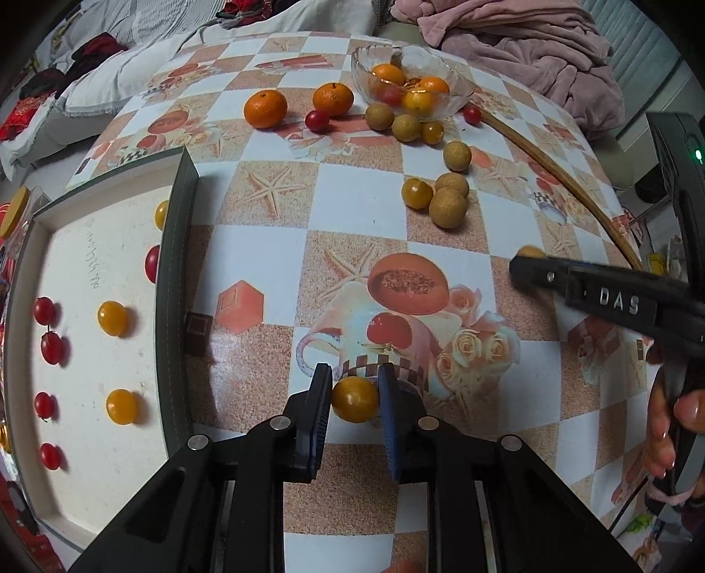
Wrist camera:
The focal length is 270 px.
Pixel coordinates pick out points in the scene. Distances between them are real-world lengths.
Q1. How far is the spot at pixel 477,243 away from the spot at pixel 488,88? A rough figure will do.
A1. approximately 32 centimetres

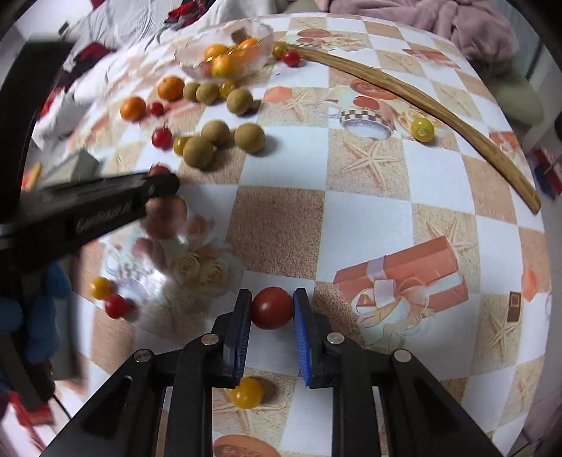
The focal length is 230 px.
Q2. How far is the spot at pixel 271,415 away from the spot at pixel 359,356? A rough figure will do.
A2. approximately 10 centimetres

